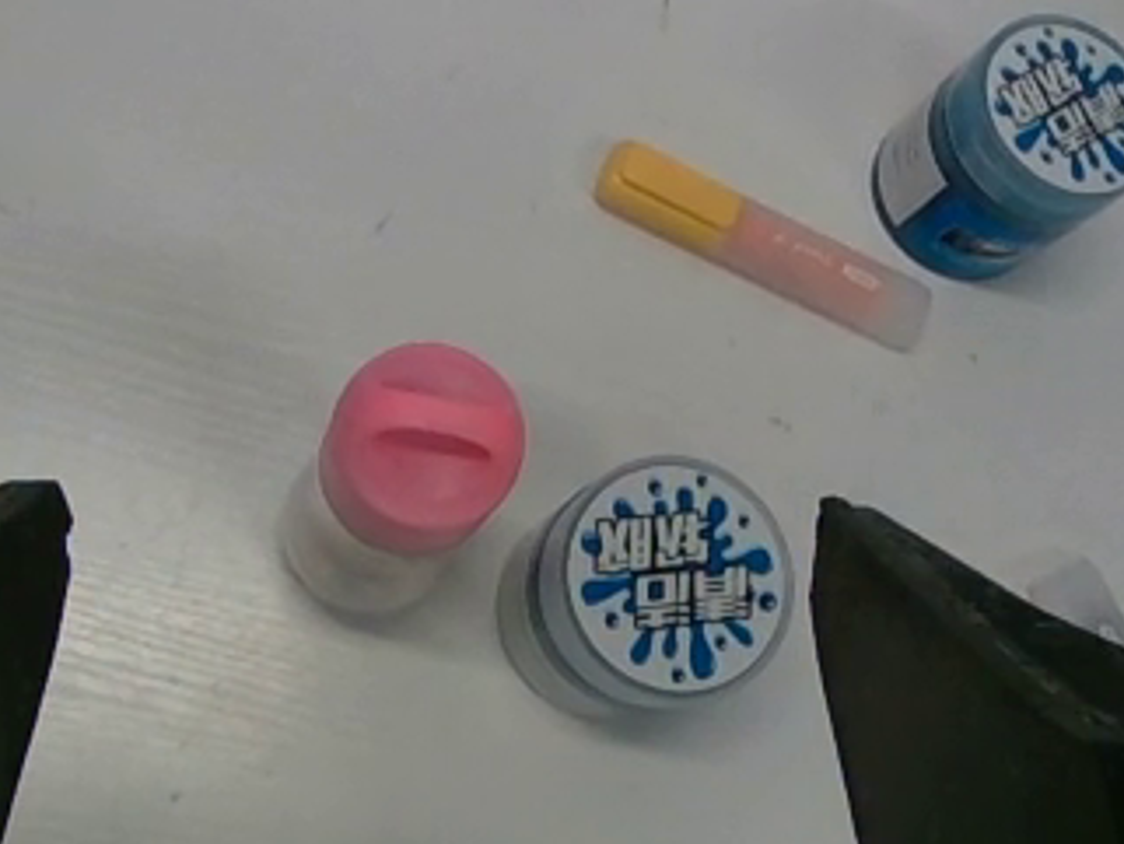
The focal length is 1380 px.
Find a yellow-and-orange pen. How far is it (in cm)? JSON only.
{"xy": [761, 243], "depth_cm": 44.7}
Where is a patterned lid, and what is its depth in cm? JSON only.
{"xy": [663, 586], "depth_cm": 34.7}
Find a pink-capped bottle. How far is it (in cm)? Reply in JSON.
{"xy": [407, 474], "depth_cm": 28.5}
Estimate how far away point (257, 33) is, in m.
0.446
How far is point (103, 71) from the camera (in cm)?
43.1
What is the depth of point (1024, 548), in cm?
44.8
